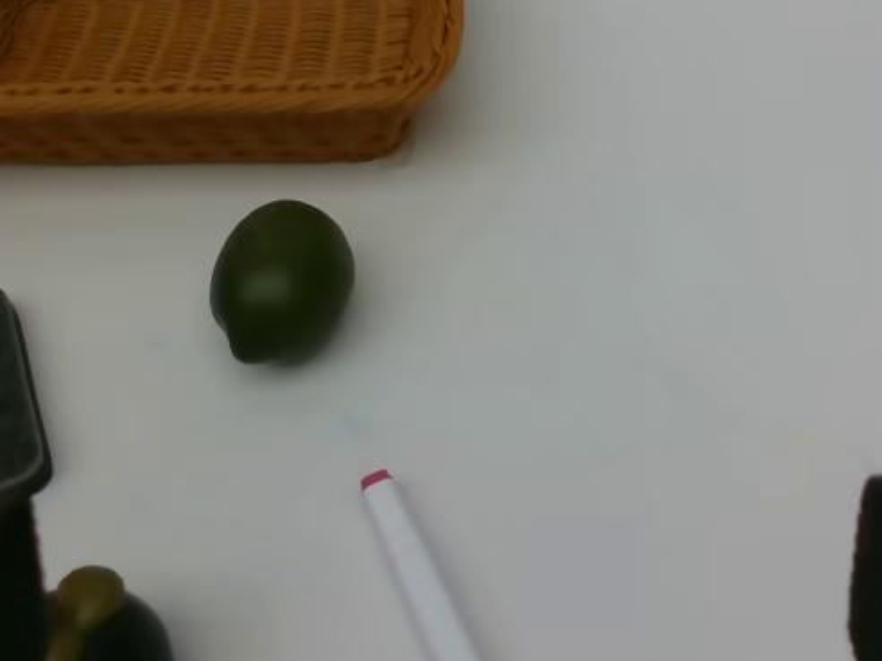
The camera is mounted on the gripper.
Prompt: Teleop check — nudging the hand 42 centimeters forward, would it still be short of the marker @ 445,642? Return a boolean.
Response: false

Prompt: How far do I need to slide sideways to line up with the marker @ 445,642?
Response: right: 12 millimeters

